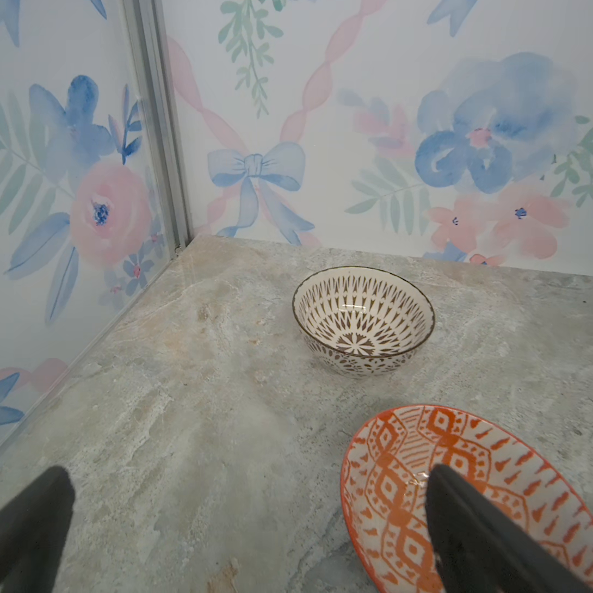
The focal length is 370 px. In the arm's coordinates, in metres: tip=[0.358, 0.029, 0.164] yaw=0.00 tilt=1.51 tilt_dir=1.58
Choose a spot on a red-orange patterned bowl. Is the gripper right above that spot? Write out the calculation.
Red-orange patterned bowl: at (411, 437)
Spot straight below the gripper: below the picture
Error right in the picture ≈ 0.100 m
Error up in the picture ≈ 0.095 m
Picture right, in the arm's axes = (cos(yaw), sin(yaw)) = (cos(0.00), sin(0.00)) = (1.000, 0.000)
Picture up, in the arm's axes = (-sin(yaw), cos(yaw)) = (0.000, 1.000)
Move = error right × picture right + error up × picture up = 0.100 × (1.000, 0.000) + 0.095 × (0.000, 1.000) = (0.100, 0.095) m
Goal = tip + move = (0.358, 0.029) + (0.100, 0.095) = (0.458, 0.124) m
Length of the move = √(0.100² + 0.095²) = 0.138 m
Lined up (within 0.02 m)? 0.138 ≥ 0.02, so no
